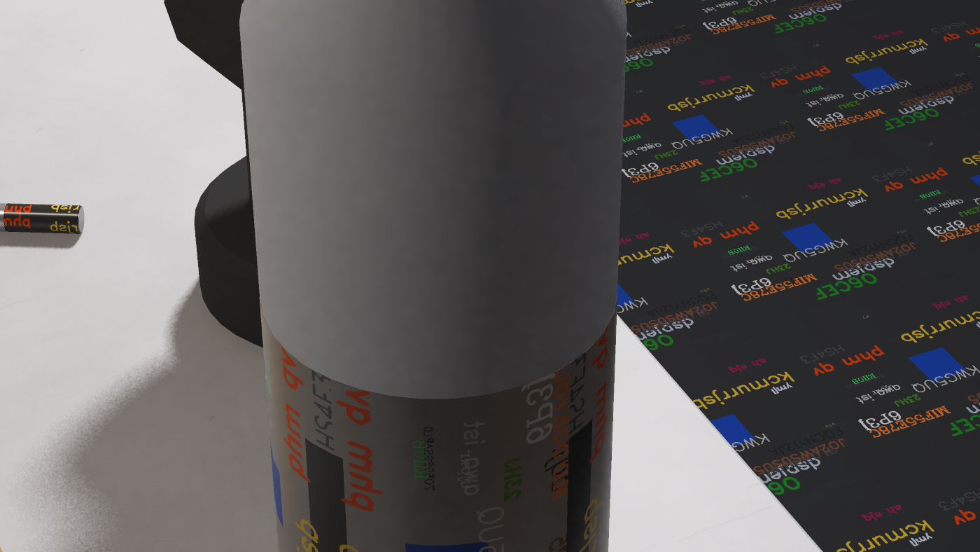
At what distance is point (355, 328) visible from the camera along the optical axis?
1.774ft

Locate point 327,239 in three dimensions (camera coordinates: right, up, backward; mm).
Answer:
(-36, 8, -530)

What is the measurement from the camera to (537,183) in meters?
0.521

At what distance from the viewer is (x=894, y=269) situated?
236.4 centimetres

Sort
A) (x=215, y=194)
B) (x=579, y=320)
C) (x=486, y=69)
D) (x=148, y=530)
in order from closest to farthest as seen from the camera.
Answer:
(x=486, y=69) → (x=579, y=320) → (x=148, y=530) → (x=215, y=194)

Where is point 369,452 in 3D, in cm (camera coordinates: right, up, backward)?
(-2.9, -4.2, -56.2)

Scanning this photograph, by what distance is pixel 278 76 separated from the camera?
1.689ft

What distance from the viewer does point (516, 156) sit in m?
0.513

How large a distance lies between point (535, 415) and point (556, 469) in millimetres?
21

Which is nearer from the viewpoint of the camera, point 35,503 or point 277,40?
point 277,40

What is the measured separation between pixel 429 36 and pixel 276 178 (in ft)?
0.185

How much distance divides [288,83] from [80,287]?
1.152ft

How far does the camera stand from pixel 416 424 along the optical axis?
1.814 feet

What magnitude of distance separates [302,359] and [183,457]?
0.729 ft

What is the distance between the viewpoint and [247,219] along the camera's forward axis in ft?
2.683

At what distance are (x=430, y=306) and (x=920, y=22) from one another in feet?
7.568

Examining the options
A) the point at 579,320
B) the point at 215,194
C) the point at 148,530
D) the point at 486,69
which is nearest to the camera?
the point at 486,69

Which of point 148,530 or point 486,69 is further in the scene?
point 148,530

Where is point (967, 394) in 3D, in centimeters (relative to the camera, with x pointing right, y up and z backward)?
(44.5, -11.0, -220.4)

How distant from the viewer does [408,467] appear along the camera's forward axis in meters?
0.561

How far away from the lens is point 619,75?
0.533m
